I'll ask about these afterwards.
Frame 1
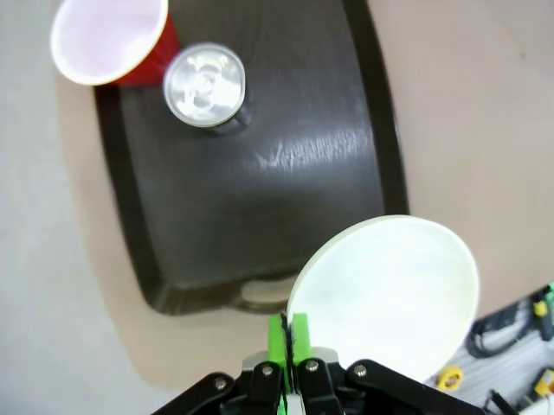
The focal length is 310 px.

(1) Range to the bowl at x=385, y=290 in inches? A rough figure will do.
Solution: Estimated at 6 inches.
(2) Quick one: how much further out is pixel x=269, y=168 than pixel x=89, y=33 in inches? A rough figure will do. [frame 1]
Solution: Around 5 inches deeper.
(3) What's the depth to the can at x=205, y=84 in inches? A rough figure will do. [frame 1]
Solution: Maybe 8 inches.
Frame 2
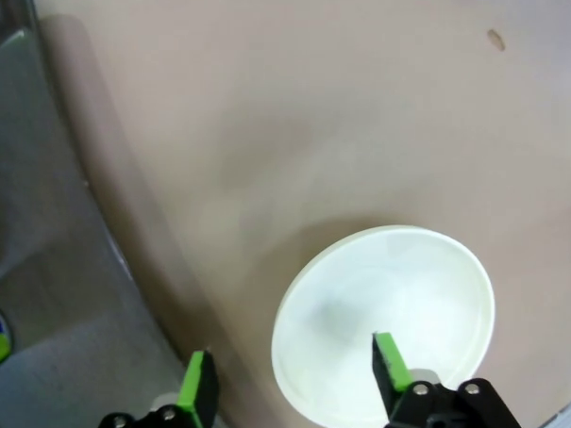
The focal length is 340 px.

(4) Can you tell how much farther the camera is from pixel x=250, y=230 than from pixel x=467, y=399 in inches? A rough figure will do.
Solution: Something like 4 inches.
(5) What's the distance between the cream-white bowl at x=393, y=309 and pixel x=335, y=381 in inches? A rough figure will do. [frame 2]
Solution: About 2 inches.
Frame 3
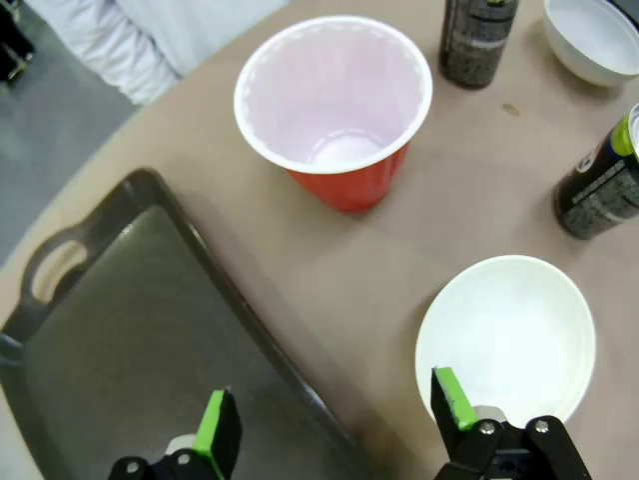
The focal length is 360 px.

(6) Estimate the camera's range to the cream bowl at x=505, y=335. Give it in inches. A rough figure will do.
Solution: It's roughly 8 inches from the lens.
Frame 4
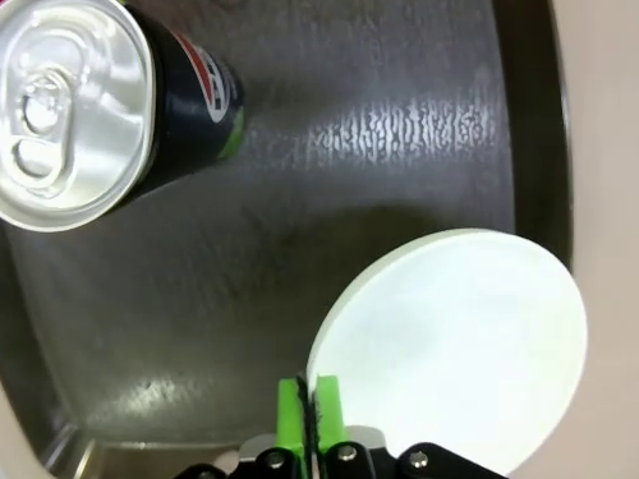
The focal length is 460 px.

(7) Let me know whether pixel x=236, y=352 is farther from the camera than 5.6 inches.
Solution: yes
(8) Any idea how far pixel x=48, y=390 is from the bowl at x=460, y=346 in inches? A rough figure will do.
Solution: approx 8 inches
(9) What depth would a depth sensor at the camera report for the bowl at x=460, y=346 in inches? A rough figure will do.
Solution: 7 inches, roughly.
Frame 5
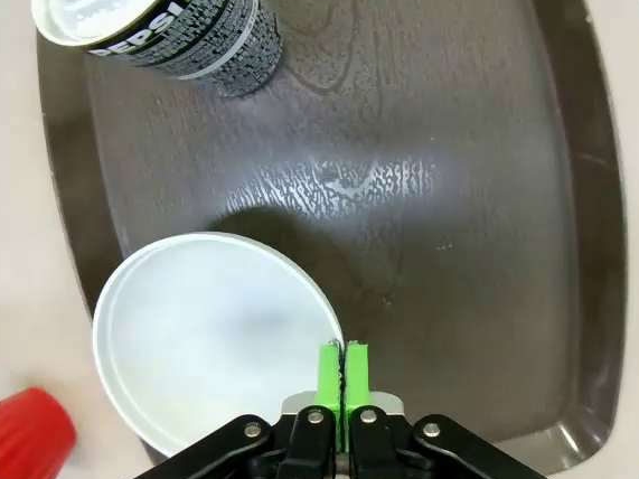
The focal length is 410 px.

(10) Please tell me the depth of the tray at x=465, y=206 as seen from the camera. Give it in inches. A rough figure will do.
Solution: Around 8 inches.
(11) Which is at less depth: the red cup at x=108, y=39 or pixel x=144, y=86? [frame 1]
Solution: The red cup at x=108, y=39 is closer to the camera.
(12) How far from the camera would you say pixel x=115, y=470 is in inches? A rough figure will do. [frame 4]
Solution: 9 inches, roughly.
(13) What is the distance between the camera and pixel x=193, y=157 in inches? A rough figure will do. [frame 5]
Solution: That's 8 inches.
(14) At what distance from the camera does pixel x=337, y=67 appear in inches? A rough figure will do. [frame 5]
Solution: Depth: 7 inches.
